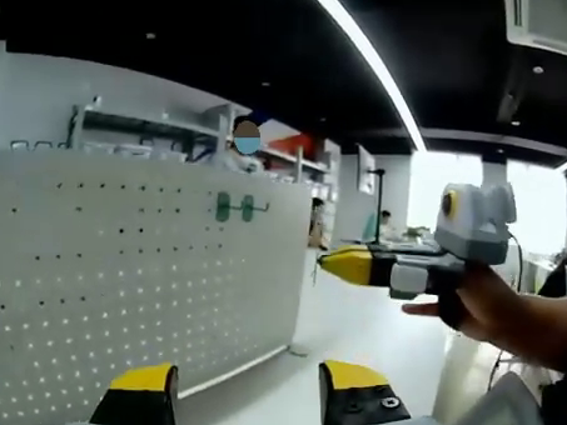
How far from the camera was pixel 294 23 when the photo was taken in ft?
6.847

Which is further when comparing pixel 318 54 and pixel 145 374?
pixel 318 54

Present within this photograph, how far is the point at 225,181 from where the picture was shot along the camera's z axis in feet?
1.266

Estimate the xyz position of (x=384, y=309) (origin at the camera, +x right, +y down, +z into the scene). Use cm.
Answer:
(37.9, 33.8, 87.4)

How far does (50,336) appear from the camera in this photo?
18.6 cm

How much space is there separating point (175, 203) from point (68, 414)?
338 mm

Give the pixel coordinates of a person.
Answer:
[244,150]

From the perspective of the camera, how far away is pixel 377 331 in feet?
2.226

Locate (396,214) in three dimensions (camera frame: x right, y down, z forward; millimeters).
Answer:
(2273, -8, 5024)

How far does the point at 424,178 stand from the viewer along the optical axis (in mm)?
4874

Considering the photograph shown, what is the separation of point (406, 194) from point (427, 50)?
3.161 meters

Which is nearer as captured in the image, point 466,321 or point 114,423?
point 114,423

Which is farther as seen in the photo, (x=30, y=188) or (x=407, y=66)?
(x=407, y=66)

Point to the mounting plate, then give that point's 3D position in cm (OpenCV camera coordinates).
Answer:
(78,273), at (-22.2, 6.2, 22.1)

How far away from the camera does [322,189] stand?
464.6 cm

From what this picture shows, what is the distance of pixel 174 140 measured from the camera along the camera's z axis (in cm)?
296.6

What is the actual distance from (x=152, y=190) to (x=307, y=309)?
68.4 cm

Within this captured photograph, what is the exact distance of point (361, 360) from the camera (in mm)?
523

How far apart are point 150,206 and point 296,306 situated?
0.405m
